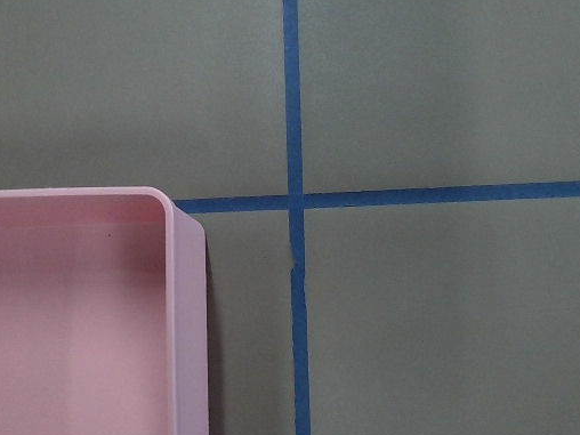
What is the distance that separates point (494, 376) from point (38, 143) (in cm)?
35.5

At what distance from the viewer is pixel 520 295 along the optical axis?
0.349m

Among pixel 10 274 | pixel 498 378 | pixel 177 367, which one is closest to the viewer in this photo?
pixel 177 367

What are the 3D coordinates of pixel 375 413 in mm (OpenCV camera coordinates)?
(56, 130, 350)

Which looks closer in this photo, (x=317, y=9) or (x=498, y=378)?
(x=498, y=378)

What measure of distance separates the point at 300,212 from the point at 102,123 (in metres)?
0.157

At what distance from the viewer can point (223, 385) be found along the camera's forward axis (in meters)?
0.357

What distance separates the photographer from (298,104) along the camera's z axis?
36.8 cm

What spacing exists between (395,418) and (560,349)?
0.115 m

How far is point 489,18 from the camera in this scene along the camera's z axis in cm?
36.3

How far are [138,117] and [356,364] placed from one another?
0.230 meters

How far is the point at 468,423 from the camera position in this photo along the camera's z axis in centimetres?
34.5

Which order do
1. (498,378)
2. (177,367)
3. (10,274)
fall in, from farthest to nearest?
(10,274) > (498,378) > (177,367)

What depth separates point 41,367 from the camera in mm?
364

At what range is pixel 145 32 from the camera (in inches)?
14.96

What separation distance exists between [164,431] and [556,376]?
261 mm

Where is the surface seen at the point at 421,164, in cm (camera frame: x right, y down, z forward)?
(8.8, -3.5, 35.9)

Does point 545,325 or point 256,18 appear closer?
point 545,325

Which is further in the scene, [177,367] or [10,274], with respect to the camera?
[10,274]

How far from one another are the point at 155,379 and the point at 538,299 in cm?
26.1

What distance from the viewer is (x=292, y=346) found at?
357 millimetres

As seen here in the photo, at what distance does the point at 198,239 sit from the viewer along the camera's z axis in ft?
1.098

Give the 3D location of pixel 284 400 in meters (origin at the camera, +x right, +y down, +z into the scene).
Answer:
(-0.004, 0.124, 0.354)
